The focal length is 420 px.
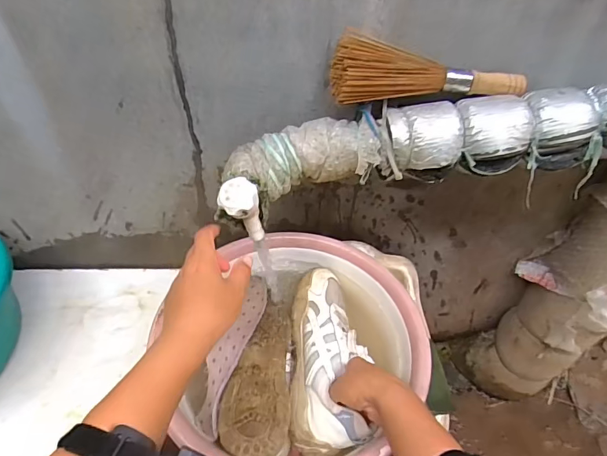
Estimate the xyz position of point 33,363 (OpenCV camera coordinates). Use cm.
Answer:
(-43.4, 21.8, 69.2)

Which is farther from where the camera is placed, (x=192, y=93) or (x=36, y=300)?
(x=36, y=300)

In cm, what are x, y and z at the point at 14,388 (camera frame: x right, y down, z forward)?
(-44.6, 24.8, 66.4)

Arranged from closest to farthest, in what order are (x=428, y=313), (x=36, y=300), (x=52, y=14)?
1. (x=52, y=14)
2. (x=36, y=300)
3. (x=428, y=313)

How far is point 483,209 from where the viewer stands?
0.754 meters

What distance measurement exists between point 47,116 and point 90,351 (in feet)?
1.226

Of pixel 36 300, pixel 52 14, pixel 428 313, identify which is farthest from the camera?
pixel 428 313

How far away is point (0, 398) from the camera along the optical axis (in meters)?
0.653

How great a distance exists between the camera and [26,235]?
29.94 inches

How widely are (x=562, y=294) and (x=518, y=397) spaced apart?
390 mm

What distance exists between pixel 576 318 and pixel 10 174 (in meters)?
0.987

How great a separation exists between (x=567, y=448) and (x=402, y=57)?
103.1cm

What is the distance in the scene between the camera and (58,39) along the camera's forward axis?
1.667 feet

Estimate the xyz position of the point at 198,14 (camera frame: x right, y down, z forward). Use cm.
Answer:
(-12.1, -24.7, 49.4)

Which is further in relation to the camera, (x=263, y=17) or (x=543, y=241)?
(x=543, y=241)

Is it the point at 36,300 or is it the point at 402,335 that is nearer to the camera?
the point at 402,335

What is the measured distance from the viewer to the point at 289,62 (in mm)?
537

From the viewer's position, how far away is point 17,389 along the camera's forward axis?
66.3 centimetres

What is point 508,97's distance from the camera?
0.525 meters

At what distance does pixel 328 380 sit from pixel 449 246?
42.8 centimetres

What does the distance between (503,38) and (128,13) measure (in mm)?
445

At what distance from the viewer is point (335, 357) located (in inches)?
21.51

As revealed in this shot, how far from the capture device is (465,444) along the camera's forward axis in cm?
99.9
